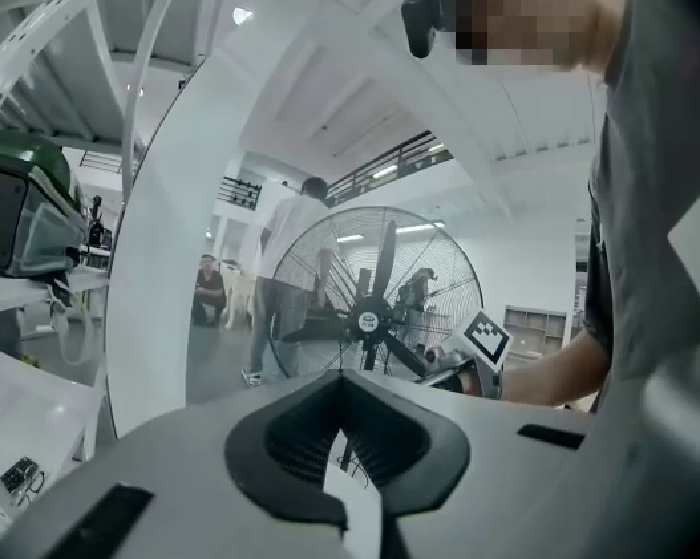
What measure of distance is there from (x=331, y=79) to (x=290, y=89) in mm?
729

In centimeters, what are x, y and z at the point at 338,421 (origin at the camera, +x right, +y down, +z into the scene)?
(-0.6, 8.0, 10.1)

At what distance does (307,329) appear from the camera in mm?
713

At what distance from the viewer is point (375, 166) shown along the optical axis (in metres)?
3.939

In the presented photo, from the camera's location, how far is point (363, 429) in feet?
0.279

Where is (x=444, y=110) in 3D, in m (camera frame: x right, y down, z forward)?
(0.923, -1.568, 1.432)

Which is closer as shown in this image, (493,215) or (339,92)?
(339,92)

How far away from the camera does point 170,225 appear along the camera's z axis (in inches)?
15.76

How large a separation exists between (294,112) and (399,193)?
243.1cm

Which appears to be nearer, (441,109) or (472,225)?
(441,109)

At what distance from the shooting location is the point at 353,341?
693 mm

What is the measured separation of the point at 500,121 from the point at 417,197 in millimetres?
1657

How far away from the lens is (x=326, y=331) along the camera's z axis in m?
0.703

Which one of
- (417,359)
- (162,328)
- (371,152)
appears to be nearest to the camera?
(162,328)

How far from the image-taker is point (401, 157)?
11.359ft

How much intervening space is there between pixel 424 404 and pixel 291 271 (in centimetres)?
70.7

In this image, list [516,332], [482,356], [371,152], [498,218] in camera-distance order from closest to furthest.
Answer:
[482,356] → [516,332] → [498,218] → [371,152]

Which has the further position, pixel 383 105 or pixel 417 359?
pixel 383 105

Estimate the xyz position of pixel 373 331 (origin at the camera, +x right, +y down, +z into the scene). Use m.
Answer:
(0.081, 0.175, 0.665)

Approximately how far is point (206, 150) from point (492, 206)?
11.891 feet

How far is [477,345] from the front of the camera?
0.201 m

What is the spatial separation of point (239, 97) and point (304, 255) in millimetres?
615

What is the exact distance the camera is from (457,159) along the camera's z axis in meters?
1.857
